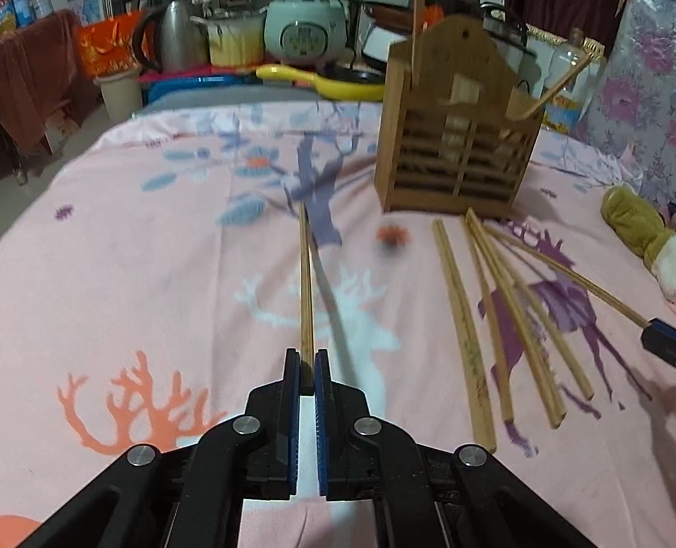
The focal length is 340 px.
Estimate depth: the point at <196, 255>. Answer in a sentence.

From the viewpoint of this photo, the point at <196, 255> is 24.3 cm away.

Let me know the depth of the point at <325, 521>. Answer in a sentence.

The camera sees the point at <325, 521> at a depth of 12.9 cm.

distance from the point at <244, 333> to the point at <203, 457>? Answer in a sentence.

As the crow flies, the point at <244, 333> to the point at <203, 457> is 14.0 cm.

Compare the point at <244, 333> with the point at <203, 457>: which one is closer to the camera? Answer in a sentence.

Comparing the point at <244, 333> and the point at <203, 457>, the smaller distance from the camera belongs to the point at <203, 457>.

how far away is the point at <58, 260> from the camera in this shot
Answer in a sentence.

From where the picture was taken, the point at <58, 260> is about 22.1 cm away.

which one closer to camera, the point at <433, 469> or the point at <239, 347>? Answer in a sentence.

Measured from the camera, the closer of the point at <433, 469> and the point at <239, 347> is the point at <433, 469>.

